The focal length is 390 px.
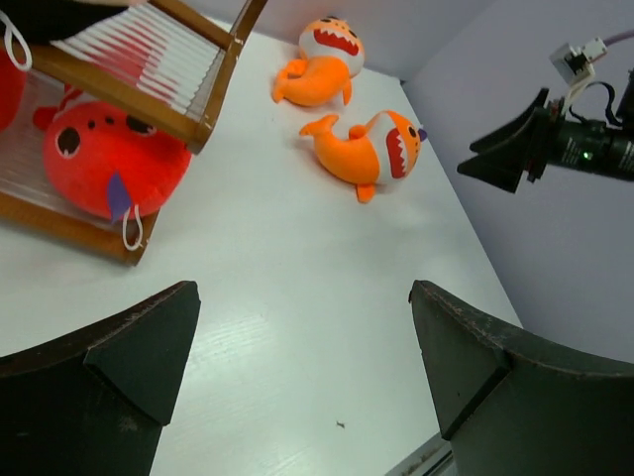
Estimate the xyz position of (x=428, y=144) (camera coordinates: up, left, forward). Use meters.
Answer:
(0.230, -0.252, 0.899)

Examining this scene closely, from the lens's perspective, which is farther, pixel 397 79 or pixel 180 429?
pixel 397 79

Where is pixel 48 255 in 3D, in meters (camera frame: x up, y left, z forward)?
(-0.010, 0.236, 0.333)

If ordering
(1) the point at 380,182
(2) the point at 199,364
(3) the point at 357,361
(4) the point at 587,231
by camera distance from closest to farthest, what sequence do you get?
(2) the point at 199,364
(3) the point at 357,361
(1) the point at 380,182
(4) the point at 587,231

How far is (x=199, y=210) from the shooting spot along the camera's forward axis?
1.460ft

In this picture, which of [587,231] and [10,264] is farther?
[587,231]

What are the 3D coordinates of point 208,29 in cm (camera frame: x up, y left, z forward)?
(19.2, 10.0, 34.5)

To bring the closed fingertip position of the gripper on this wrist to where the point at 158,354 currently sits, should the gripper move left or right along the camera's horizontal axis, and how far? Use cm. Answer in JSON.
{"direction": "left", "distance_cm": 4.1}

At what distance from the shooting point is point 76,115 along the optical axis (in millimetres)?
293

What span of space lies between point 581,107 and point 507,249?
1.024ft

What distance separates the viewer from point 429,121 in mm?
971

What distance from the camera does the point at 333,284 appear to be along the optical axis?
1.706 feet

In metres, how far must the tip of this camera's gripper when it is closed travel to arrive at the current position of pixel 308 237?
0.38

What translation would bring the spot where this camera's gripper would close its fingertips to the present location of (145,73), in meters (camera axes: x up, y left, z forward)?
(0.142, 0.123, 0.135)

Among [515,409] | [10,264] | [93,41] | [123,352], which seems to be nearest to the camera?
[515,409]

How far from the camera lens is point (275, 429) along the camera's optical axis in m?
0.39

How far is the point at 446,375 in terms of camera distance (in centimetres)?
10.9

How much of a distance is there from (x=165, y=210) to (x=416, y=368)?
0.39 metres

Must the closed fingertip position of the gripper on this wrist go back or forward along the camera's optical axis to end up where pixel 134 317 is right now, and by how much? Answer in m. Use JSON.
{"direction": "back", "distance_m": 0.047}

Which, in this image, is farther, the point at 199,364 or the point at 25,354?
the point at 199,364

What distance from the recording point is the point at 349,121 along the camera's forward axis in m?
0.73

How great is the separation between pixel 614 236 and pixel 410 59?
580 millimetres

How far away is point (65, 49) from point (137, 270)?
197mm

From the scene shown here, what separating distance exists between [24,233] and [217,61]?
0.22 meters

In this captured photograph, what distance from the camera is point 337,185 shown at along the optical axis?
0.62 metres

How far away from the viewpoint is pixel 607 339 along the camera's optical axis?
0.74 metres

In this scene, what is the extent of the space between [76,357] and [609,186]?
87.7cm
